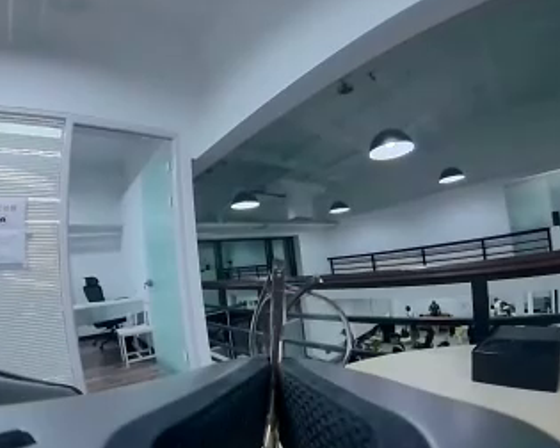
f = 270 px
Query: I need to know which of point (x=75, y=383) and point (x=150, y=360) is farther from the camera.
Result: Point (x=150, y=360)
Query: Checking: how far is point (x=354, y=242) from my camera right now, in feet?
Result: 22.6 feet
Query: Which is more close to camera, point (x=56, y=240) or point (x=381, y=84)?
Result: Point (x=56, y=240)
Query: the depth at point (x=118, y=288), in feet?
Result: 13.5 feet
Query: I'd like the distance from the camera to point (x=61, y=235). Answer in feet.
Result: 5.1 feet
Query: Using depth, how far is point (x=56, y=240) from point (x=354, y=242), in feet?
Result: 21.0 feet
